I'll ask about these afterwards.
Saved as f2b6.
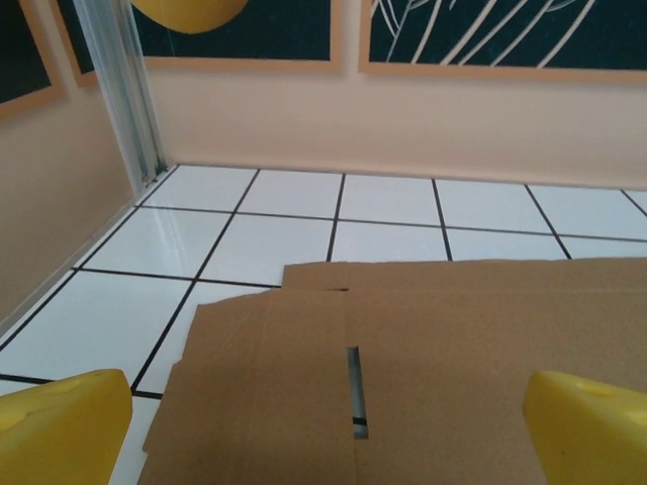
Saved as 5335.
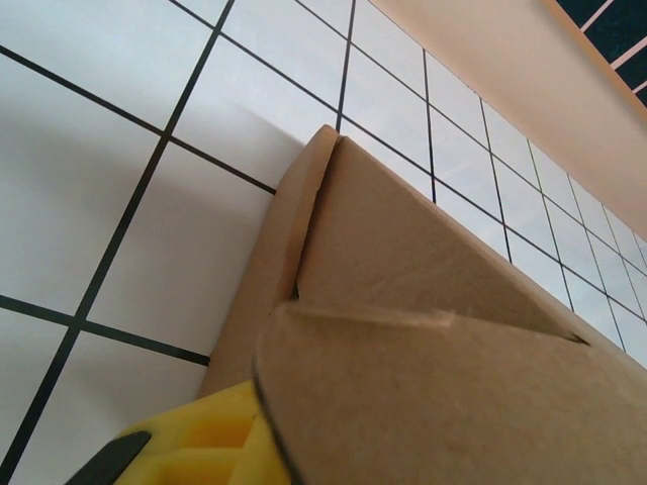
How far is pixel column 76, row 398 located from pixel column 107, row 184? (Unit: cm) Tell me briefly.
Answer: Somewhere around 8.7 cm.
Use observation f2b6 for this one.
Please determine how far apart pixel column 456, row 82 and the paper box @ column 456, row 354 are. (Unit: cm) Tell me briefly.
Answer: roughly 30.4 cm
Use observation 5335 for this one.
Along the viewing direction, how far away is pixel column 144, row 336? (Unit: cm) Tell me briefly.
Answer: It's 15.4 cm away.
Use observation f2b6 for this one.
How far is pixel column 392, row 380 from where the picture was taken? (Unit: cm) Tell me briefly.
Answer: Pixel column 392, row 380 sits about 23.7 cm away.
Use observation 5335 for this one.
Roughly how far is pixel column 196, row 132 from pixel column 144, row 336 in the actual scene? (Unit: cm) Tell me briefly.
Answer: Approximately 11.0 cm.
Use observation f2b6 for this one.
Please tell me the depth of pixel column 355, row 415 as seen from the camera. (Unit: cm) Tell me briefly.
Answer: Depth: 21.8 cm.
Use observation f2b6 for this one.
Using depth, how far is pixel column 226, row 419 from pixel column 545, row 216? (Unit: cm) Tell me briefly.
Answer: Best guess: 34.1 cm.
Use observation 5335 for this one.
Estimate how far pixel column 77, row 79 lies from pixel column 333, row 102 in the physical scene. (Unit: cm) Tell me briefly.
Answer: 16.9 cm
